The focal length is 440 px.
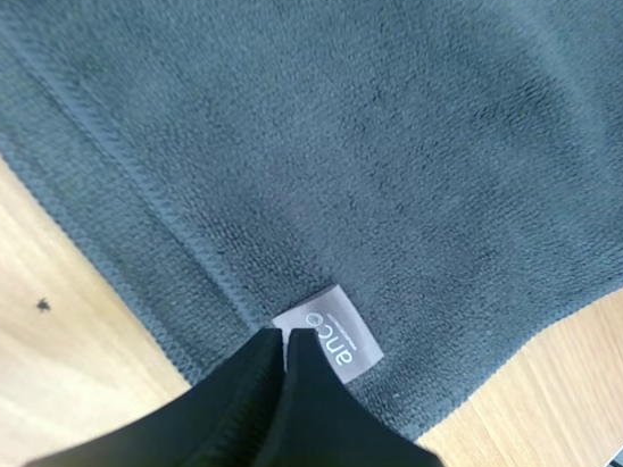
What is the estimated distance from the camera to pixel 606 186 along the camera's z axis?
0.173 meters

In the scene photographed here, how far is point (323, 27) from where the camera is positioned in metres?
0.131

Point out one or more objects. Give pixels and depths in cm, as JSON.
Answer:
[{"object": "label", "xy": [334, 335], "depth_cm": 13.8}, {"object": "towel", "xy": [418, 134], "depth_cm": 14.5}]

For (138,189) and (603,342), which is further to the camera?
(603,342)

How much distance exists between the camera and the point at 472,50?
0.150 meters

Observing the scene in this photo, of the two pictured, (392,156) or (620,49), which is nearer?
(392,156)

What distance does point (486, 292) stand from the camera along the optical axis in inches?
6.16

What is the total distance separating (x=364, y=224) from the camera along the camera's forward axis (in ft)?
0.465

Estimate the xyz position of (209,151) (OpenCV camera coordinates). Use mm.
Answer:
(-28, -23, 124)

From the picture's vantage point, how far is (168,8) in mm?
119

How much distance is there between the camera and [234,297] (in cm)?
12.7

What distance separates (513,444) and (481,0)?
17.5cm

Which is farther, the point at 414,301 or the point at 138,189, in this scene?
the point at 414,301

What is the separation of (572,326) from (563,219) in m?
0.051

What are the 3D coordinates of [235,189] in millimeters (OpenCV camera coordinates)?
(-21, -13, 127)

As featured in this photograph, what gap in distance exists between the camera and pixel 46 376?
0.113m

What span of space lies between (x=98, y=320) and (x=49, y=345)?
0.040ft
